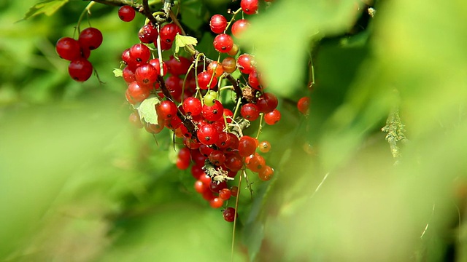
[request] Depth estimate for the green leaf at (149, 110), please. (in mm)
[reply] Approx. 296 mm
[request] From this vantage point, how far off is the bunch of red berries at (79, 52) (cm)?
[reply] Approx. 33.1 cm
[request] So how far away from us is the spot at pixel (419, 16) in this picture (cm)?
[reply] Approx. 16.9 cm
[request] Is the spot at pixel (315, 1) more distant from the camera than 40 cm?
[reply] Nope
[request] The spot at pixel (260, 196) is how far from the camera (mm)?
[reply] Approx. 365 mm
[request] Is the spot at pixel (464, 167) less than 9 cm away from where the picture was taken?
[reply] Nope
